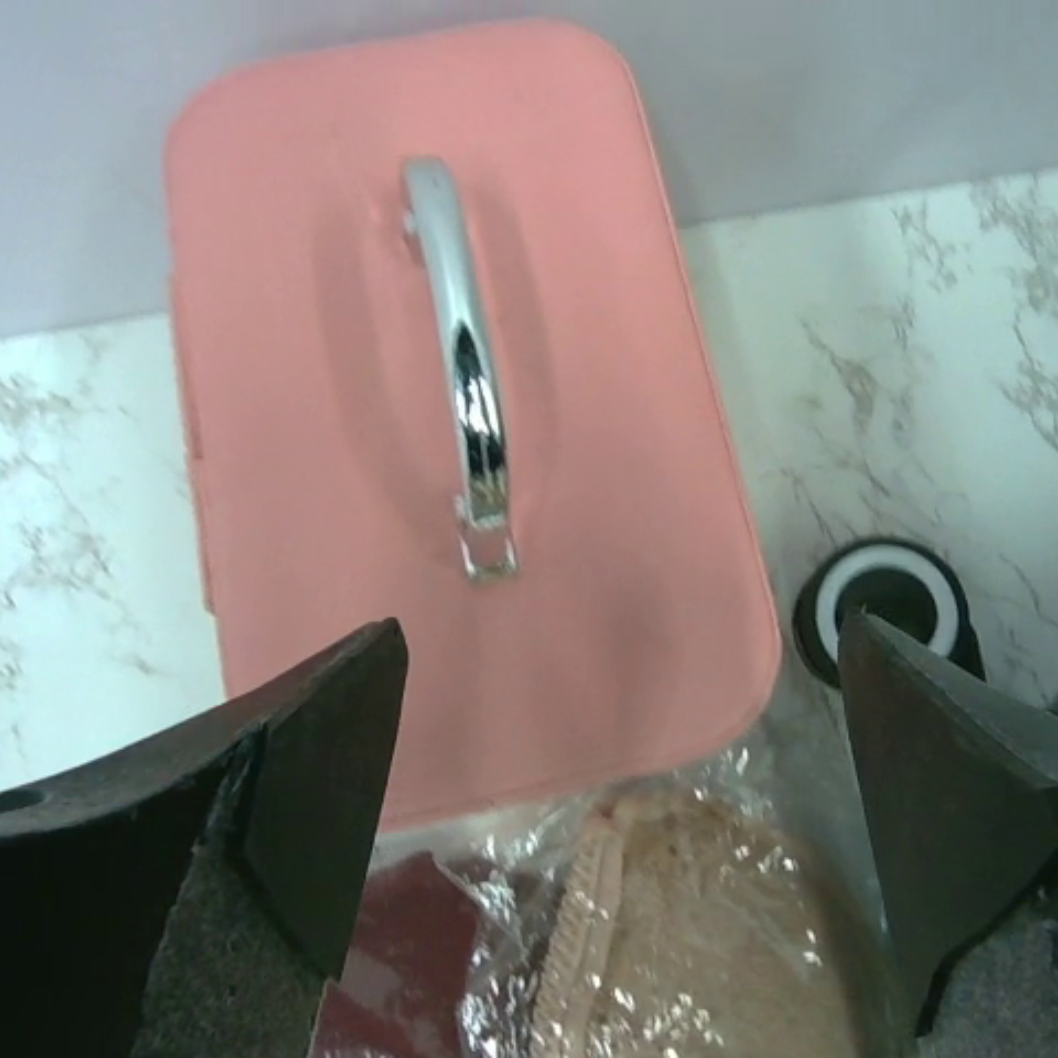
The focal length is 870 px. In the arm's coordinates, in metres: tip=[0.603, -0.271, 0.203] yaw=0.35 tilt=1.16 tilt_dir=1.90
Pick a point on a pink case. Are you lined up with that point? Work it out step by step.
Pink case: pixel (620, 660)
Going straight down, the gripper lands at: (615, 670)
Offset right in the image ≈ 0.001 m
Offset up in the image ≈ 0.003 m
Image right, in the arm's axes = (cos(yaw), sin(yaw)) = (cos(0.35), sin(0.35)) = (0.939, 0.343)
Image up, in the arm's axes = (-sin(yaw), cos(yaw)) = (-0.343, 0.939)
Move = offset right * image right + offset up * image up = 0.001 * (0.939, 0.343) + 0.003 * (-0.343, 0.939) = (0.000, 0.003) m
Goal = tip + move = (0.603, -0.271) + (0.000, 0.003) = (0.603, -0.268) m
Distance to move = sqrt(0.000^2 + 0.003^2) = 0.003 m
Lined up (within 0.02 m)? 0.003 < 0.02, so yes
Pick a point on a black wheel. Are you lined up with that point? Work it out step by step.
Black wheel: pixel (898, 583)
Going straight down, the gripper lands at: (615, 670)
Offset right in the image ≈ 0.095 m
Offset up in the image ≈ 0.039 m
Image right, in the arm's axes = (cos(yaw), sin(yaw)) = (cos(0.35), sin(0.35)) = (0.939, 0.343)
Image up, in the arm's axes = (-sin(yaw), cos(yaw)) = (-0.343, 0.939)
Move = offset right * image right + offset up * image up = 0.095 * (0.939, 0.343) + 0.039 * (-0.343, 0.939) = (0.076, 0.069) m
Goal = tip + move = (0.603, -0.271) + (0.076, 0.069) = (0.679, -0.202) m
Distance to move = sqrt(0.076^2 + 0.069^2) = 0.103 m
Lined up (within 0.02 m)? 0.103 >= 0.02, so no
